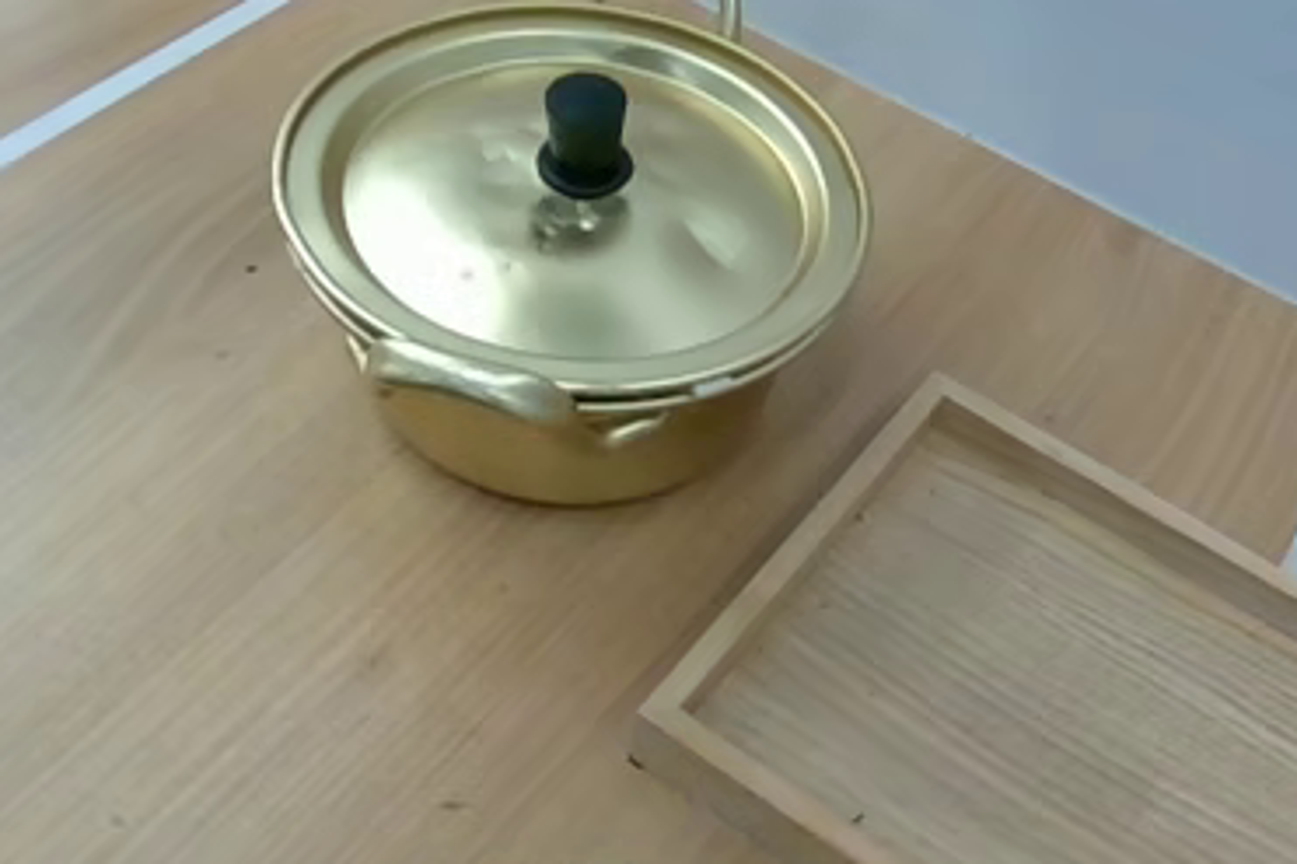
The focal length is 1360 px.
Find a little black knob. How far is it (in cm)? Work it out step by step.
Position in the image: (585, 131)
Endpoints: (583, 71), (583, 201)
Apparent span = 201 - 71 = 130 px
Real span ≈ 3.4 cm
Depth = focal length · real span / apparent span = 1360 · 3.4 / 130 = 35.6 cm
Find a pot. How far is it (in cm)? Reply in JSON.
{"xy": [571, 239], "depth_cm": 37.3}
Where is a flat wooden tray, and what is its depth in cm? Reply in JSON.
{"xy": [1162, 767], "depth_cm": 37.5}
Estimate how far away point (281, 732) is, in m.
0.357
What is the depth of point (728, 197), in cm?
39.8
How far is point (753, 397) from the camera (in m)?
0.397
